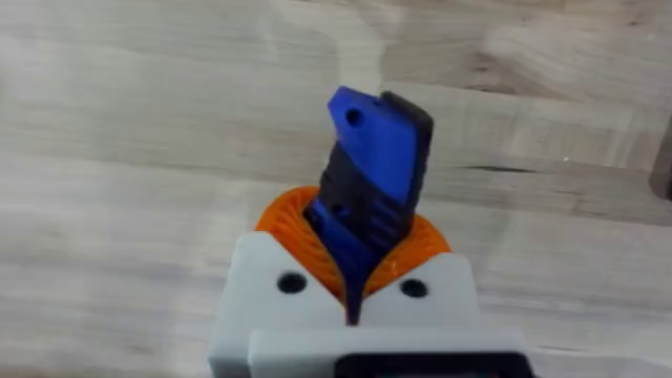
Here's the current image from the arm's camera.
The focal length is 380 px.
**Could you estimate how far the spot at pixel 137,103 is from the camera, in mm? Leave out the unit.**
298

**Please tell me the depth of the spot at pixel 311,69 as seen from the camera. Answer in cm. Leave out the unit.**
28.6

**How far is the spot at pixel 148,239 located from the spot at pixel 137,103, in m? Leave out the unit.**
0.120

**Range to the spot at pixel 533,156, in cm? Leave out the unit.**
30.6

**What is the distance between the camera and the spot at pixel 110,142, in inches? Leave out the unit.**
12.2

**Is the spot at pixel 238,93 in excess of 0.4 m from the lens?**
no

